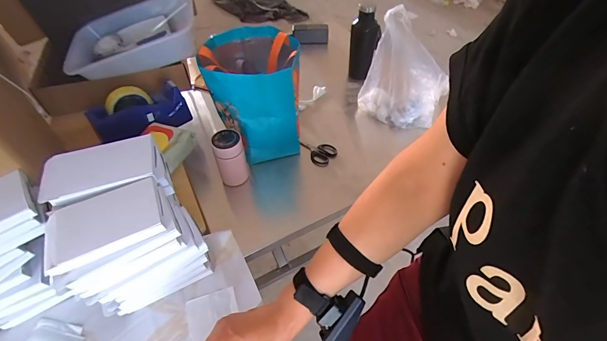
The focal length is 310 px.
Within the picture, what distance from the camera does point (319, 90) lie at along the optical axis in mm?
982

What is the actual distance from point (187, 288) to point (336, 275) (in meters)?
0.289

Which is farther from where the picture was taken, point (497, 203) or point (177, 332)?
point (177, 332)

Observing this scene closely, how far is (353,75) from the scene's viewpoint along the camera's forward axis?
3.388 feet

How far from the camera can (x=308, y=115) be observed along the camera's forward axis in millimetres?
923

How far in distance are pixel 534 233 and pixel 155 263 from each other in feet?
1.447

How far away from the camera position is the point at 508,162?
0.785 feet

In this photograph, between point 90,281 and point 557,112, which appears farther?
point 90,281

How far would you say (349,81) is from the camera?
1.041m

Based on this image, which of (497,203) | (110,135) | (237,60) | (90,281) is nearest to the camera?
(497,203)

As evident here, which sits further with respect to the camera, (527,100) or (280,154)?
(280,154)

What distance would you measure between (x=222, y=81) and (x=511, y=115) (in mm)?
530

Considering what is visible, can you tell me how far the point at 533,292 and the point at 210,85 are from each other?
633 millimetres

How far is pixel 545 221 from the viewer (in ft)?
0.701

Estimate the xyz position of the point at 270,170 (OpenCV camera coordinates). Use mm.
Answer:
(-83, -1, 793)

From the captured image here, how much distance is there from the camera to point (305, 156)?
80.5 centimetres

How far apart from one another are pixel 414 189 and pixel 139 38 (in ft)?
3.020

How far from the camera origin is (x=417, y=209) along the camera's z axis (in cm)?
36.3

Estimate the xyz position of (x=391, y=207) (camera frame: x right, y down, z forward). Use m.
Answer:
(0.104, 0.044, 0.371)

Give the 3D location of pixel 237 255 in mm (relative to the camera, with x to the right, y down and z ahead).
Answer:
(-117, 152, 558)

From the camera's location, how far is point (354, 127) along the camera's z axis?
2.958ft

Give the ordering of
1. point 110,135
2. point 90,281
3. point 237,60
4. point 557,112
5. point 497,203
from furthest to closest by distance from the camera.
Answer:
point 237,60 > point 110,135 > point 90,281 > point 497,203 > point 557,112

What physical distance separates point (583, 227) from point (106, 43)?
1099mm
